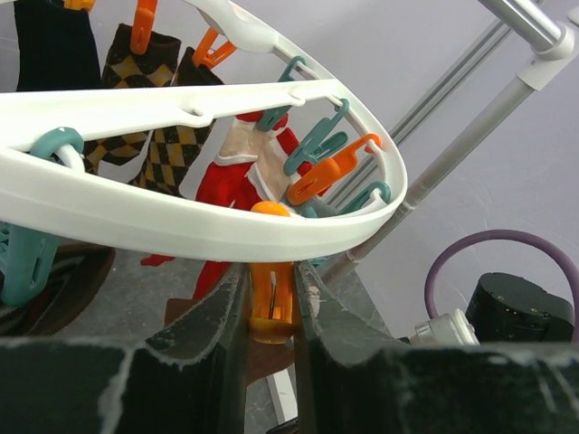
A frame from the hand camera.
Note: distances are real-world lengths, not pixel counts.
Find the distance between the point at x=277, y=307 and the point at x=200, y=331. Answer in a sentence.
A straight line from the point at x=277, y=307 to the point at x=200, y=331 would be 2.3in long.

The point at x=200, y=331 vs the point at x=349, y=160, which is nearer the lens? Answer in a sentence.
From the camera's viewpoint, the closer of the point at x=200, y=331 and the point at x=349, y=160 is the point at x=200, y=331.

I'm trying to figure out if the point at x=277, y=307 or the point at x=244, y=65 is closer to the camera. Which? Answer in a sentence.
Of the point at x=277, y=307 and the point at x=244, y=65, the one in front from the camera's view is the point at x=277, y=307.

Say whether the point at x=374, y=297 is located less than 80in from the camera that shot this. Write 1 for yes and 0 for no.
1

